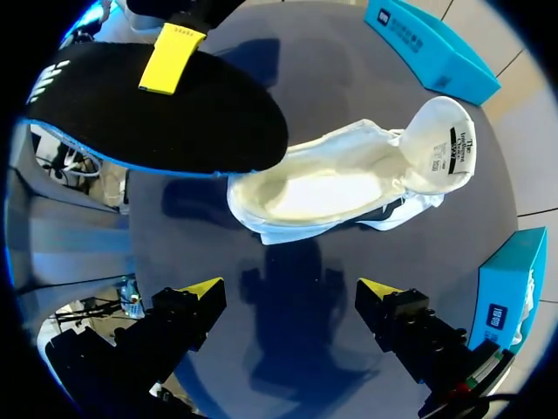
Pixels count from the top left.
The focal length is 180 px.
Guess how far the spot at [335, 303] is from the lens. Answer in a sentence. The image puts the spot at [335, 303] at a depth of 0.217m.
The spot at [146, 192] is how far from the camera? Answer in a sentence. Measured from the camera, the spot at [146, 192] is 0.241m away.
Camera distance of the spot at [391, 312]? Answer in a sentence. In camera coordinates, the spot at [391, 312] has a depth of 0.064m.
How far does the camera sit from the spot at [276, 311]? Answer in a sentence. The z-distance from the camera to the spot at [276, 311] is 0.218m.
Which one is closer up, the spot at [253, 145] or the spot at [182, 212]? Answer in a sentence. Comparing how far the spot at [253, 145] and the spot at [182, 212] are from the camera, the nearer is the spot at [253, 145].
